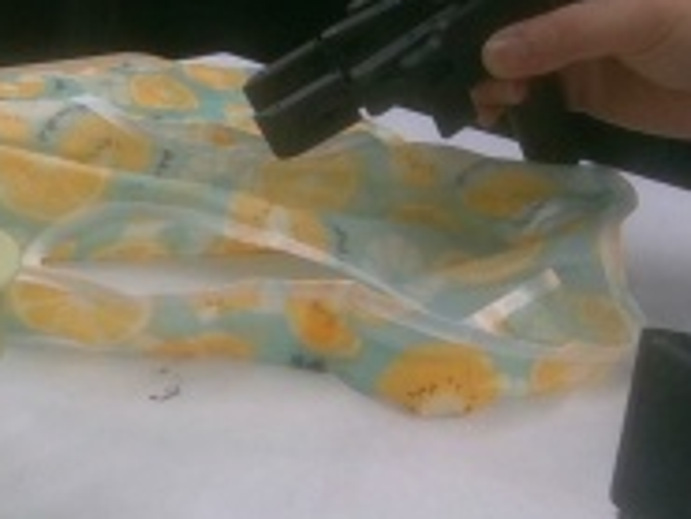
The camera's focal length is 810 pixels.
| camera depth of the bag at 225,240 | 34.7 centimetres |
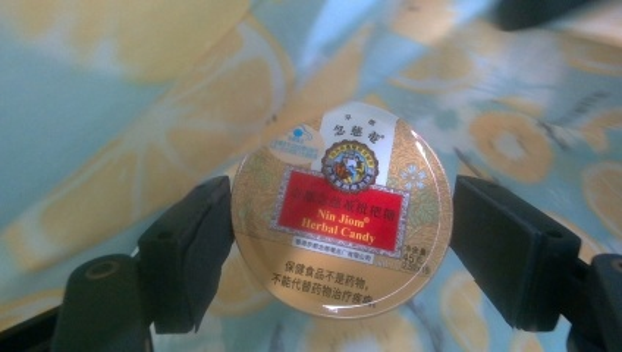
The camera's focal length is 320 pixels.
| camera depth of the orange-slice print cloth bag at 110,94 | 15.8 centimetres |
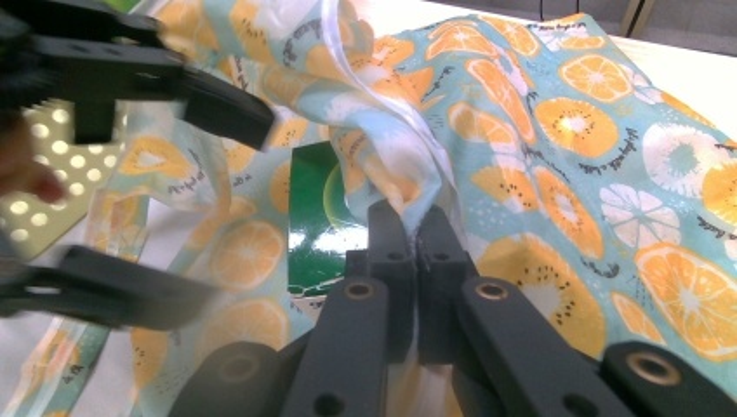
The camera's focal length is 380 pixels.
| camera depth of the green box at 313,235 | 13.3 centimetres |
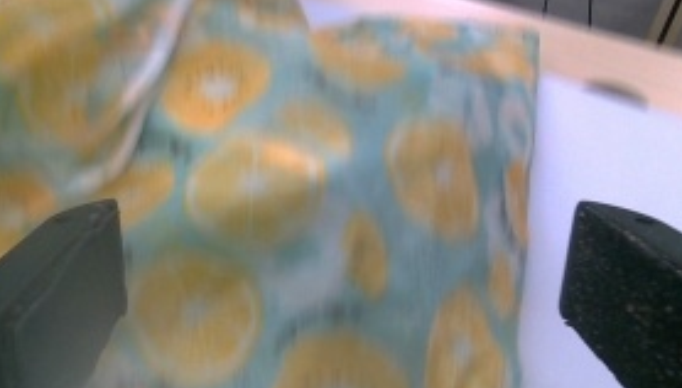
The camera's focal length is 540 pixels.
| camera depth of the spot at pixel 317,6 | 46.2 centimetres |
